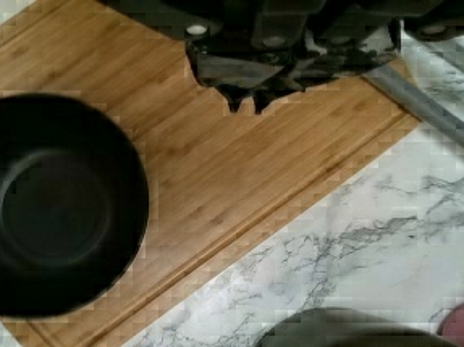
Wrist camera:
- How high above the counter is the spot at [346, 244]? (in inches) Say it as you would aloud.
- Zero inches.
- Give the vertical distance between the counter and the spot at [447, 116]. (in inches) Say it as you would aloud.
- One inch.
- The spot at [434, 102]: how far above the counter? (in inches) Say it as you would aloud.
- One inch.
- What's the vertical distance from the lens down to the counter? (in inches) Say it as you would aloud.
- Eighteen inches.
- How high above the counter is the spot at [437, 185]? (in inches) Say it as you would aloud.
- Zero inches.
